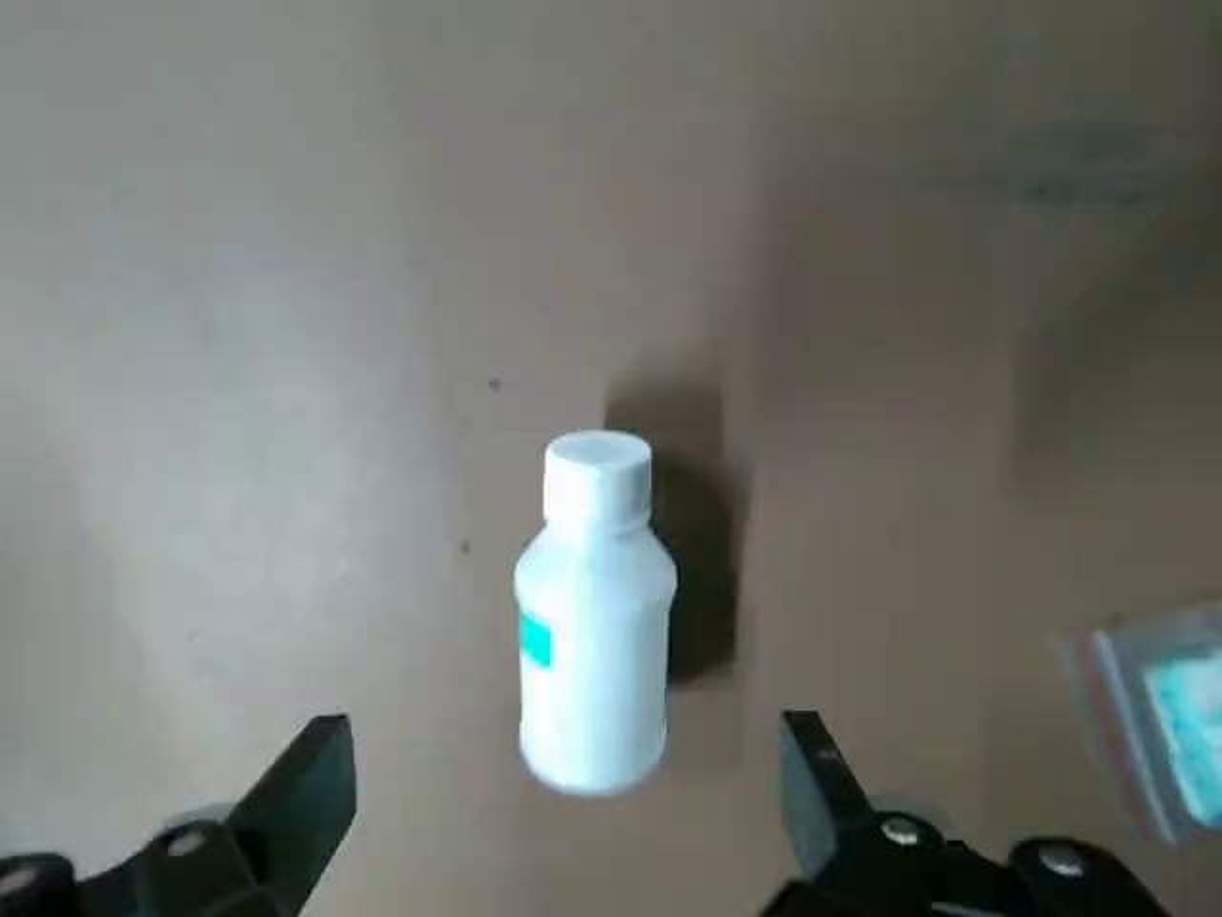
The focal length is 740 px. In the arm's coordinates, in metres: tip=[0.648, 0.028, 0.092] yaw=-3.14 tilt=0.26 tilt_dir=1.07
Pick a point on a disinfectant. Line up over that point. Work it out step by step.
Disinfectant: at (596, 660)
Where the gripper would land: (601, 615)
Offset right in the picture ≈ -0.002 m
Offset up in the picture ≈ -0.014 m
Picture right, in the arm's axes = (cos(yaw), sin(yaw)) = (cos(-3.14), sin(-3.14)) = (-1.000, -0.002)
Picture up, in the arm's axes = (-sin(yaw), cos(yaw)) = (0.002, -1.000)
Move = offset right × picture right + offset up × picture up = -0.002 × (-1.000, -0.002) + (-0.014) × (0.002, -1.000) = (0.002, 0.014) m
New position = tip + move = (0.648, 0.028) + (0.002, 0.014) = (0.650, 0.042) m
Distance to move = √(0.002² + 0.014²) = 0.014 m
Lined up already (within 0.02 m)? 0.014 < 0.02, so yes
